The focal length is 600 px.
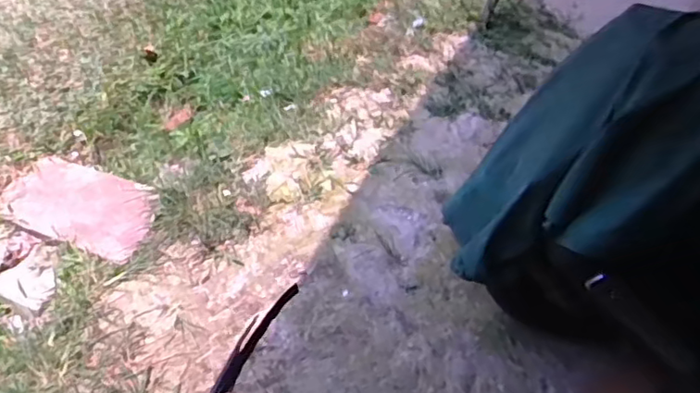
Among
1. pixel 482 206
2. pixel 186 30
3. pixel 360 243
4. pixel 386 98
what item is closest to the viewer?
pixel 482 206

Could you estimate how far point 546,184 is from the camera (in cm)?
134.4

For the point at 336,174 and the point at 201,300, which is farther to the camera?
the point at 336,174

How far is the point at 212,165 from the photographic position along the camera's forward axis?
184.2cm

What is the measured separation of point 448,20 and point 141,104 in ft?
4.30

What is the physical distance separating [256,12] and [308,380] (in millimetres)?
1648

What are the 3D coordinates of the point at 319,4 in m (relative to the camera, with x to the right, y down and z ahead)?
(-0.141, -0.872, 2.706)

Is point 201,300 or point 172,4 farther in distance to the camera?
point 172,4

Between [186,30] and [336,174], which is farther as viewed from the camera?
[186,30]

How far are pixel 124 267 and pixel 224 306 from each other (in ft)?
0.99

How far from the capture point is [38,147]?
190.0 cm

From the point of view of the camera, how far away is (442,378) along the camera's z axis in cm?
162.4

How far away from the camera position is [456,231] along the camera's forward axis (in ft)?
5.36

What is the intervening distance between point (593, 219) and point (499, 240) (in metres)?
0.21

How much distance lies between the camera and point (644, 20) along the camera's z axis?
4.083ft

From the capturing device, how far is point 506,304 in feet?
5.47

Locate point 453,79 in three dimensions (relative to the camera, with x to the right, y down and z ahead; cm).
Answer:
(37.5, -43.4, 228.9)

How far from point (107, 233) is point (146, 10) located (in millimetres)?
1140

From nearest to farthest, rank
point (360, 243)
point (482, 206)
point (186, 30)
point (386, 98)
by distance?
point (482, 206) → point (360, 243) → point (386, 98) → point (186, 30)

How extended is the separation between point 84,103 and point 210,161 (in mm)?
581

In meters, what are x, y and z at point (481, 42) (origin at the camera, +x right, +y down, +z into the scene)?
(0.525, -0.625, 2.515)

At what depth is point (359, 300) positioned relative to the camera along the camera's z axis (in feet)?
5.51

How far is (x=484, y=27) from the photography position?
8.266 feet
